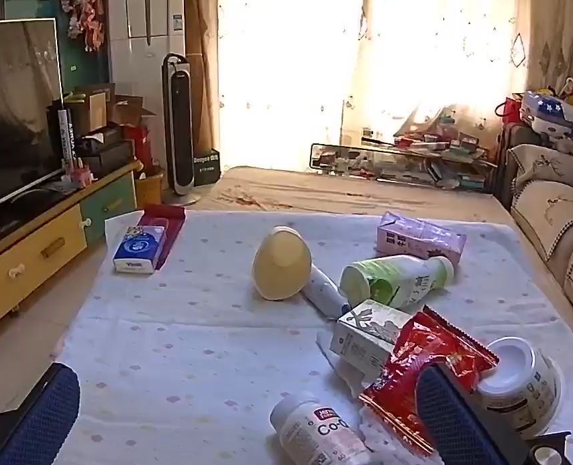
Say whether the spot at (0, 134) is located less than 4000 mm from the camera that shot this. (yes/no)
Yes

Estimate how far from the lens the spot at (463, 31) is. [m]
Around 2.492 m.

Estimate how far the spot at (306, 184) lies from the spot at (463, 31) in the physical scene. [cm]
Straight line: 162.6 cm.

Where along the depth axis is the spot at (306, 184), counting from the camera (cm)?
The camera is 249.7 cm from the spot at (306, 184).

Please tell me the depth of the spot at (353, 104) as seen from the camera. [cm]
Roughly 289.8 cm.

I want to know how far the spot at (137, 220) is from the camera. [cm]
Its depth is about 60.8 cm.

